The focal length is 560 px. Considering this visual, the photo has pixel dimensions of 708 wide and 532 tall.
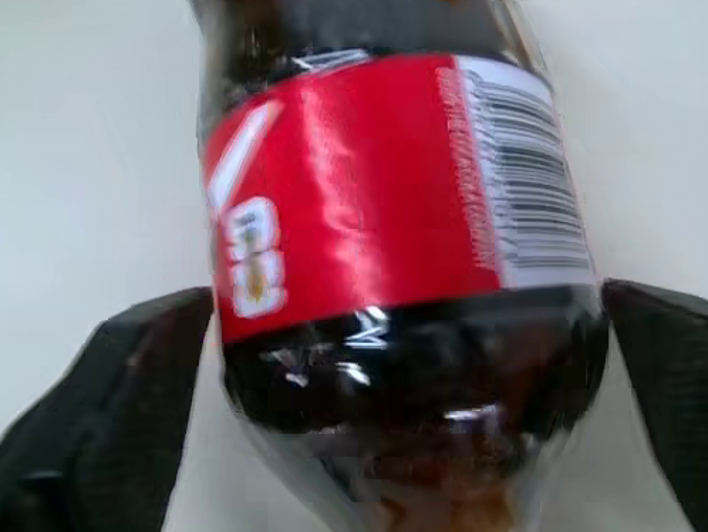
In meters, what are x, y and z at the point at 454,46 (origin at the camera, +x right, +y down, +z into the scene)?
(0.015, -0.032, 0.081)

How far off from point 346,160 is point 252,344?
2.9cm

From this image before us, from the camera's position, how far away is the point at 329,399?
73mm

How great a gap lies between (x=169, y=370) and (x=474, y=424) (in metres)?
0.043

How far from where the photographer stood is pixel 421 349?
7.1 cm

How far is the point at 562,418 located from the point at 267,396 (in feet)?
0.133

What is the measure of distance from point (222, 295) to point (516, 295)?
1.72 inches

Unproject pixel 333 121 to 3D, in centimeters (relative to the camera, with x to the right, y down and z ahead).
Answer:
(-0.3, -2.0, 7.7)

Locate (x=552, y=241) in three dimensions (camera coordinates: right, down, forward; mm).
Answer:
(28, -4, 79)

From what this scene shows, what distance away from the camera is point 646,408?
87 mm

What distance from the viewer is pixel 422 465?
0.239 feet

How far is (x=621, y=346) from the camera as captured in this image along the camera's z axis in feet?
0.309

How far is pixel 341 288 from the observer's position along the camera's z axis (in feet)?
0.242

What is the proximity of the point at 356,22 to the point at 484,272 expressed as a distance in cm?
4.1

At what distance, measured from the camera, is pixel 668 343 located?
3.16 inches

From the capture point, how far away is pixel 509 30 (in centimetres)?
8.9

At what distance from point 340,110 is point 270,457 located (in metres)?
0.051

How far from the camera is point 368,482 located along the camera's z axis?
75 millimetres
